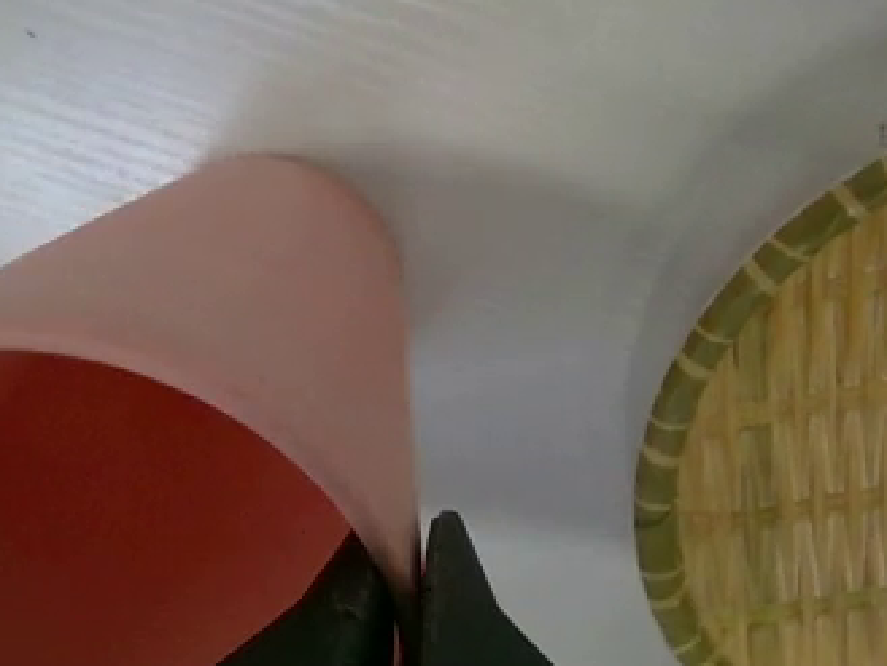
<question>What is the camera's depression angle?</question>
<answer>63°</answer>
